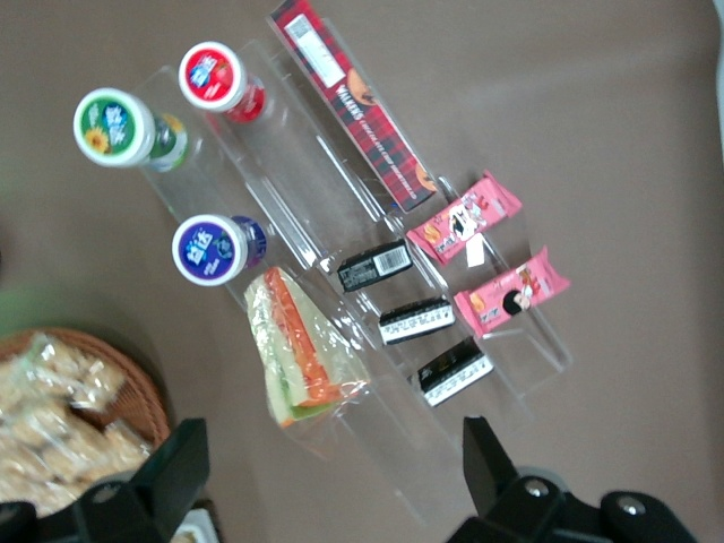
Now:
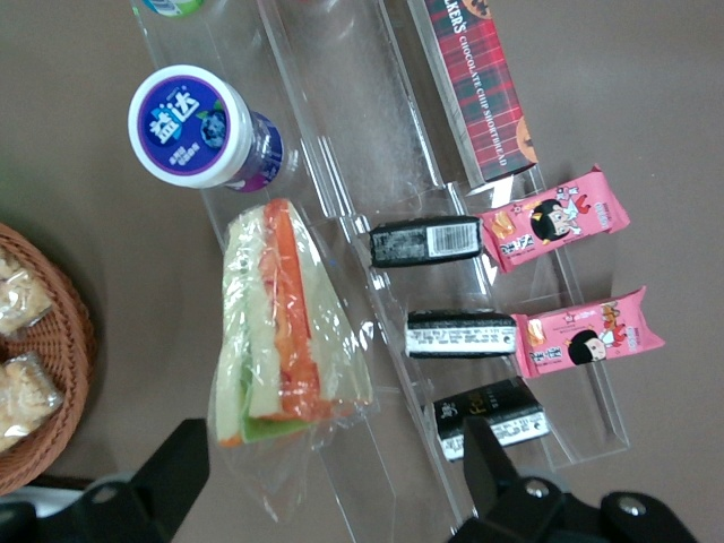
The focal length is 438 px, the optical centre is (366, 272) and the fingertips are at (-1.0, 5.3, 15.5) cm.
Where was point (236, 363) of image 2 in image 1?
[276, 379]
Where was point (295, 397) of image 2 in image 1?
[315, 388]
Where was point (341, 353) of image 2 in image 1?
[338, 356]
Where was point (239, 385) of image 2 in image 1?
[281, 390]
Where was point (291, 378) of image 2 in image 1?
[310, 378]
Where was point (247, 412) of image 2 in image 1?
[291, 404]
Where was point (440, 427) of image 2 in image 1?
[422, 385]
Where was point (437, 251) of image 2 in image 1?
[384, 271]
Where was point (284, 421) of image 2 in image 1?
[314, 405]
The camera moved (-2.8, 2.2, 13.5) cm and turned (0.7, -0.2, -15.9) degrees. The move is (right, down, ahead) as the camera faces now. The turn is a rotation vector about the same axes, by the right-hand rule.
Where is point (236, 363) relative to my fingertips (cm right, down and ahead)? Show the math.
Same point in image 1: (276, 379)
Lens distortion: small
Corrected for the turn = (276, 379) rotated by (-0.7, 0.2, 15.9) degrees = (251, 356)
Shift in x = 251 − 236 = 15 px
Pixels from centre = 251 − 366 = -115 px
Depth = (focal length × move right − pixels from centre × move ahead) ÷ shift = (438 × (-2.8) − (-115) × 13.5) ÷ 15 = (-1226.4 − (-1552.5)) ÷ 15 = 326.1 ÷ 15 = 21.7 cm
Right of the camera = (x − centre x) × depth ÷ focal length = (236 − 366) × 21.7 ÷ 438 = -6.4 cm
Down from the camera = (y − centre y) × depth ÷ focal length = (363 − 272) × 21.7 ÷ 438 = 4.5 cm
Offset = (right, down, depth) − fingertips = (-6.4, 4.5, 21.7) − (-1.0, 5.3, 15.5) = (-5.4, -0.8, 6.2) cm
Would closing now pinch that exact spot? no
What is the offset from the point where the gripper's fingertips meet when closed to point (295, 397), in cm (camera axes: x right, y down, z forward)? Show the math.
Same point in image 1: (315, 388)
Lens distortion: small
Corrected for the turn = (315, 388) rotated by (-0.7, 0.2, 15.9) degrees = (286, 375)
Shift in y = 375 − 397 = -22 px
Pixels from centre = 375 − 272 = 103 px
Depth = (focal length × move down − pixels from centre × move ahead) ÷ shift = (438 × 2.2 − 103 × 13.5) ÷ (-22) = (963.6 − 1390.5) ÷ (-22) = -426.9 ÷ (-22) = 19.4 cm
Right of the camera = (x − centre x) × depth ÷ focal length = (295 − 366) × 19.4 ÷ 438 = -3.1 cm
Down from the camera = (y − centre y) × depth ÷ focal length = (397 − 272) × 19.4 ÷ 438 = 5.5 cm
Offset = (right, down, depth) − fingertips = (-3.1, 5.5, 19.4) − (-1.0, 5.3, 15.5) = (-2.1, 0.2, 3.9) cm
Would closing now pinch that exact spot? no
